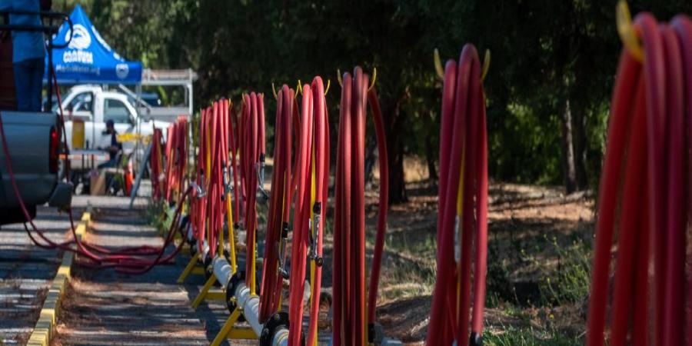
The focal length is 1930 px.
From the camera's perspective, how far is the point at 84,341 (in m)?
14.2

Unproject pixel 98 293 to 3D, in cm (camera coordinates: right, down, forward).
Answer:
(-235, 115, 1837)

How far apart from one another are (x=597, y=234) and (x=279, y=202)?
638 cm

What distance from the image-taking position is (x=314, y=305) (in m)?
9.67

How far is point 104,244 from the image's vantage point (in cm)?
2538

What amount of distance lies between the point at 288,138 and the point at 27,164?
7191mm

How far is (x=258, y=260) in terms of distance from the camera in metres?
14.2

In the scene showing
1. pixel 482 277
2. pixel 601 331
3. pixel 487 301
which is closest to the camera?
pixel 601 331

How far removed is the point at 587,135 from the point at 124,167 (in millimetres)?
10446

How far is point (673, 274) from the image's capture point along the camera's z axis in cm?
468

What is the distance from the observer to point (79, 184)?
152ft

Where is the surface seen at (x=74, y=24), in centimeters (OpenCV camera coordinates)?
(-544, -298, 3860)

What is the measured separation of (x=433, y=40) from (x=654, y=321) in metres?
17.3

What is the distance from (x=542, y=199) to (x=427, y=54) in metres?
12.3

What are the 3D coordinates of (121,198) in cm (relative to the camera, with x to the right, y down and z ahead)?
(-468, 54, 4015)

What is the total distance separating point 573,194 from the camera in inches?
1518

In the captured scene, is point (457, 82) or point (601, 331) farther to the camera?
point (457, 82)

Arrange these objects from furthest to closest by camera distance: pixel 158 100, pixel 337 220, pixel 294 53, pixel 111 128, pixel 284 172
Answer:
pixel 158 100 > pixel 111 128 > pixel 294 53 > pixel 284 172 > pixel 337 220

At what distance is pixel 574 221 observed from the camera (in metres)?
30.0

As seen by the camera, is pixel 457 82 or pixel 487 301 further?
pixel 487 301

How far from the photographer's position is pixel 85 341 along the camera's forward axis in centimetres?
1414

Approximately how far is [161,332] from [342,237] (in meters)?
6.38

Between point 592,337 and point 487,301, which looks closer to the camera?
point 592,337
